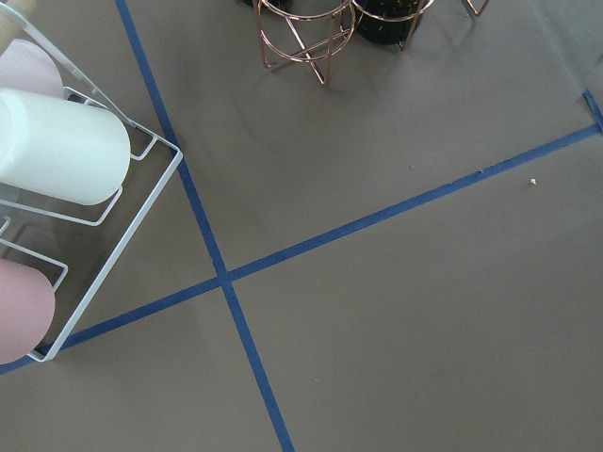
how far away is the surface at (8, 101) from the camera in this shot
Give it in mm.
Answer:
Approximately 261 mm
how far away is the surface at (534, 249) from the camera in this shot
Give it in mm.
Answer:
Approximately 411 mm
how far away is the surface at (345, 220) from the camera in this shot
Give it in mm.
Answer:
Approximately 415 mm
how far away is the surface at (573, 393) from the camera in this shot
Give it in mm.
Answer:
Approximately 390 mm
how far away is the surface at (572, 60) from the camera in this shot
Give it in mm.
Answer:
Approximately 441 mm
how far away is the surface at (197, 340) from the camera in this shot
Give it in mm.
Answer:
Approximately 396 mm
